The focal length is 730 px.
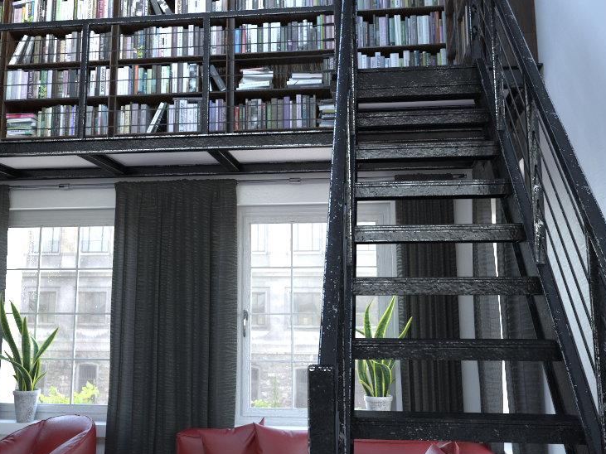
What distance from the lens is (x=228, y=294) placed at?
17.5ft

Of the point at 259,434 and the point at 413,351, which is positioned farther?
the point at 259,434

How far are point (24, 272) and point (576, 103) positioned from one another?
4483 millimetres

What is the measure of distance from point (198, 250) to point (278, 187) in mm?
751

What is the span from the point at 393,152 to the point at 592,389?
3.66ft

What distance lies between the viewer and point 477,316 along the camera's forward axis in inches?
192

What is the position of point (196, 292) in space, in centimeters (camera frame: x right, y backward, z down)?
(-78, -537, 47)

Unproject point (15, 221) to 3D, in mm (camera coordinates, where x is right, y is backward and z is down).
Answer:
(-2298, -5795, -42)

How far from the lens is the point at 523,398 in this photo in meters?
3.60

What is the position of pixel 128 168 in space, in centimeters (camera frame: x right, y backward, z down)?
(-133, -557, -45)

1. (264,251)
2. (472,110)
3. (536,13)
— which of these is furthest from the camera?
(264,251)

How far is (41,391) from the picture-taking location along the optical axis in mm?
5657

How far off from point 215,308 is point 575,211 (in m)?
3.88

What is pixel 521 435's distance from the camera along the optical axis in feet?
5.91

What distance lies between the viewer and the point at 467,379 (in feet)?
17.1

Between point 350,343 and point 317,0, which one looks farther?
point 317,0

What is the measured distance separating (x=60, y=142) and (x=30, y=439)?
2.06 metres

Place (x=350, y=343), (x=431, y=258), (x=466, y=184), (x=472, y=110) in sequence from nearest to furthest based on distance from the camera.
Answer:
1. (x=350, y=343)
2. (x=466, y=184)
3. (x=472, y=110)
4. (x=431, y=258)

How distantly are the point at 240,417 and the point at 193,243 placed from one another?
1.31 metres

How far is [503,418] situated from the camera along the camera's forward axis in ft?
5.98

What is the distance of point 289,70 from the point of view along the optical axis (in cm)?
556

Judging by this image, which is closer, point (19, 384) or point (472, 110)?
point (472, 110)

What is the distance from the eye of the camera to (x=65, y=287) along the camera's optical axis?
5.73 metres
